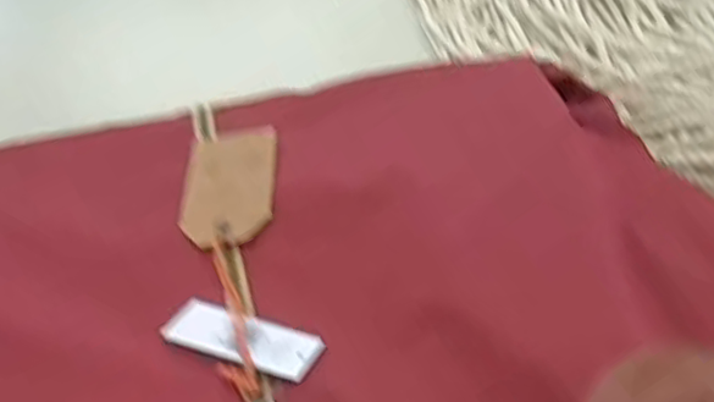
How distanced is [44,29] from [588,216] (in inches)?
30.95

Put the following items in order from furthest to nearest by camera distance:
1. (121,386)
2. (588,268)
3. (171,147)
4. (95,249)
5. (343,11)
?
(343,11), (171,147), (95,249), (588,268), (121,386)

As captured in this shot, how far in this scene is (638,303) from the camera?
39.4 cm

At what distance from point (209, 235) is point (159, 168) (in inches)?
3.03

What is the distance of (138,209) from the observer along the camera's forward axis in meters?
0.481

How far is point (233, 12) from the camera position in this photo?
3.075 feet

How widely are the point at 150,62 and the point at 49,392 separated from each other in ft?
2.061

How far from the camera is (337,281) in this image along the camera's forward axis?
425 millimetres

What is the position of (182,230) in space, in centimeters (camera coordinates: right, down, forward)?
(-10.8, 1.8, 46.6)

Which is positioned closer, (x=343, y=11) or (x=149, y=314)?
(x=149, y=314)

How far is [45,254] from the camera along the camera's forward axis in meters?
0.448

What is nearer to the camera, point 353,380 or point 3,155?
point 353,380

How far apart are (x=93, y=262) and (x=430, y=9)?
497mm

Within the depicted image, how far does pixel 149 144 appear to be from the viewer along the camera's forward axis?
52.6cm

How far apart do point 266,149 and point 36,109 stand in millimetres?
506

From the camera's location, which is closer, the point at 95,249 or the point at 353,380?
the point at 353,380

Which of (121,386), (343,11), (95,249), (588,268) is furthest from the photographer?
(343,11)

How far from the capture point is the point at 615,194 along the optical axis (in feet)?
1.491

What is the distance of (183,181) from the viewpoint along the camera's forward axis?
49.6 centimetres

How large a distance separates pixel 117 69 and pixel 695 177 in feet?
2.225

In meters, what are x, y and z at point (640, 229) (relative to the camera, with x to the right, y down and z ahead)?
(0.162, 0.016, 0.433)

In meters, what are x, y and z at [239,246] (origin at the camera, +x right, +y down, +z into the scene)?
(-0.071, 0.027, 0.454)

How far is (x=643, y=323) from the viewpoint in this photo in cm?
38.4
